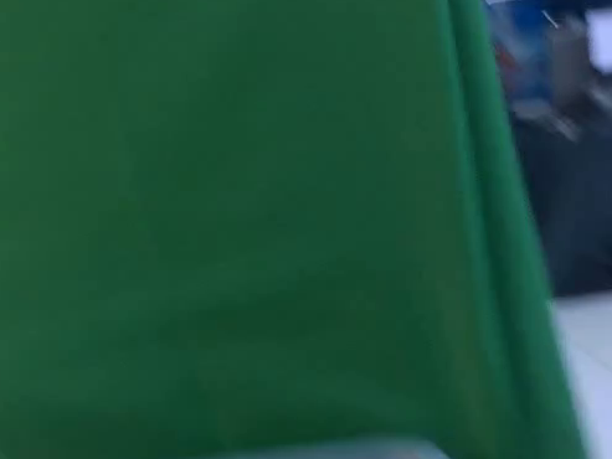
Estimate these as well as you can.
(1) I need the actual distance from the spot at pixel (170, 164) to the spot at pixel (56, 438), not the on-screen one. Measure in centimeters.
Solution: 18 centimetres
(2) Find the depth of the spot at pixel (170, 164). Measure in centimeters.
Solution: 63 centimetres
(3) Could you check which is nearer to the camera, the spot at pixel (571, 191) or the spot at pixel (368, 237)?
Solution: the spot at pixel (368, 237)
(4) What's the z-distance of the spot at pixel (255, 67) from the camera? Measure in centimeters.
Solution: 62 centimetres
